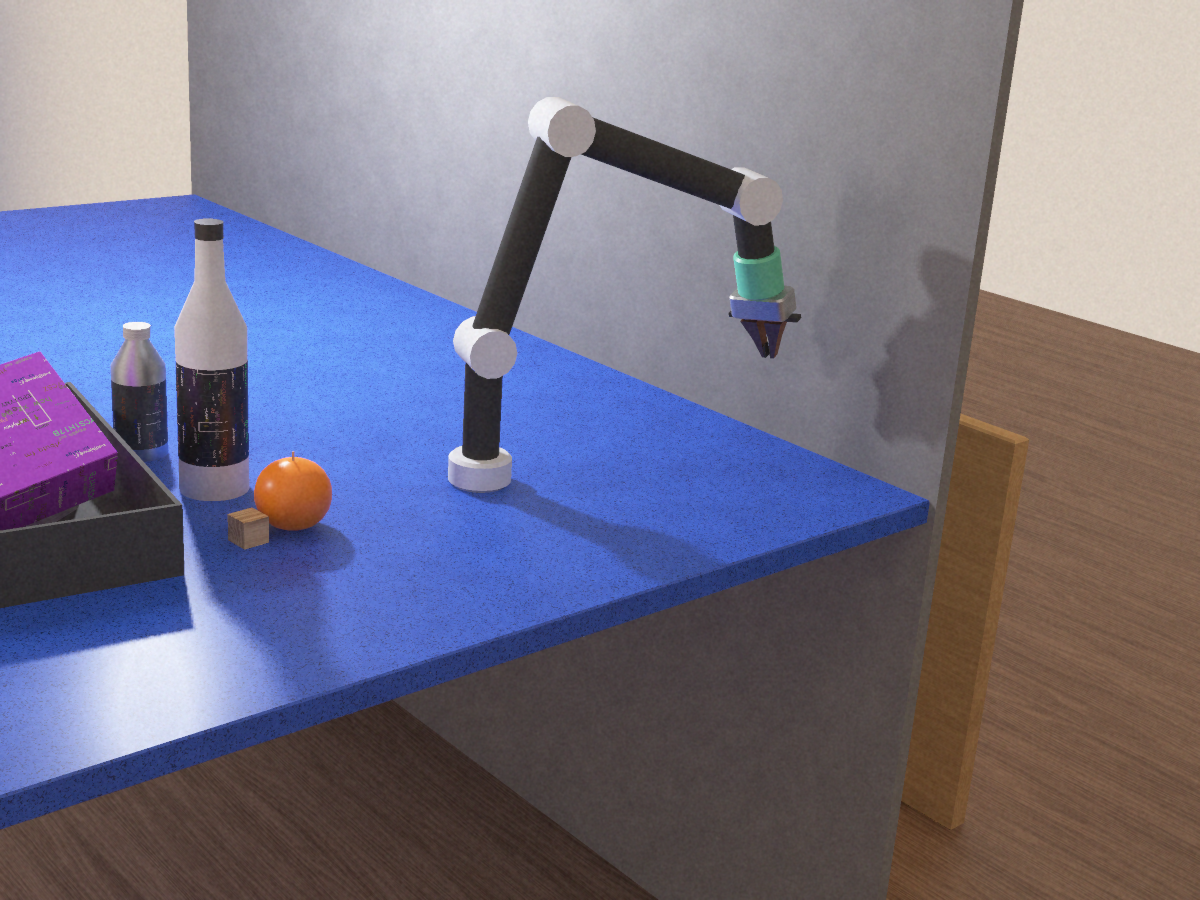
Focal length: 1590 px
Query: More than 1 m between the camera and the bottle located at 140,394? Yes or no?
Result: Yes
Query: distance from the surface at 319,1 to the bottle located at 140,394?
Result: 1.13 m
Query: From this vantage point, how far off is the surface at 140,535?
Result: 1.52 m
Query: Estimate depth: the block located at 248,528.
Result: 1.62 m
